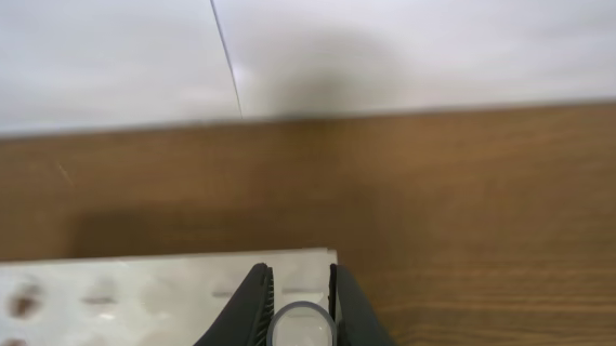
From the lens, the surface at (508,23) is about 0.236 meters away.
The surface at (202,318) has a depth from the camera of 0.146 meters.
As for the surface at (256,222) and the surface at (520,115), the farther away is the surface at (520,115).
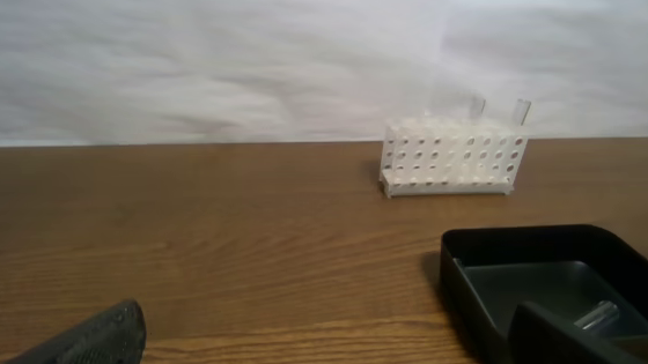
From the lens, the tray seen at (529,284) is about 0.362 meters away.
The rack seen at (454,157) has a depth from the camera of 0.488 meters.
As for the surface at (338,111) and the surface at (314,318), the farther away is the surface at (338,111).
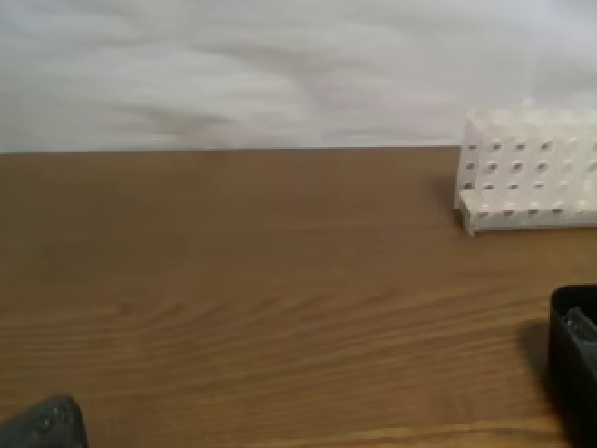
From the lens, the surface at (365,334) is about 0.382 meters away.
The surface at (26,251) has a depth from the camera of 0.479 meters.
As for the surface at (420,176) and the surface at (345,405), the farther away is the surface at (420,176).
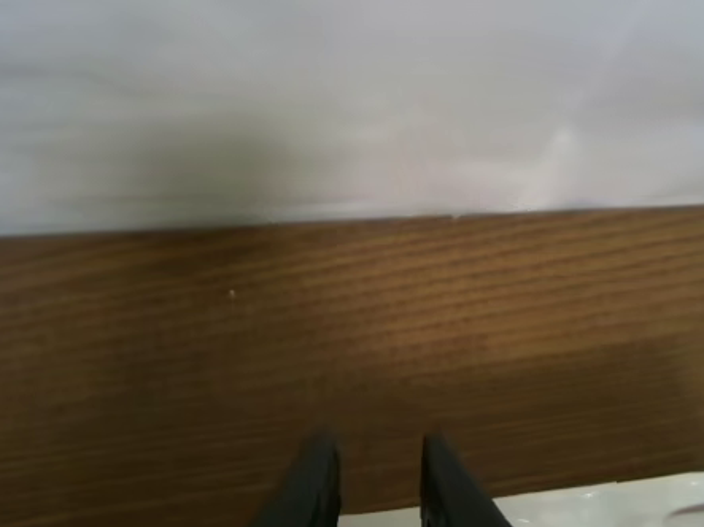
From the lens, the white wall seen at (388,97) is about 0.202 meters away.
The surface at (189,208) has a depth from the camera of 0.247 meters.
As for the surface at (603,189) and the surface at (80,45), the farther away is the surface at (603,189).
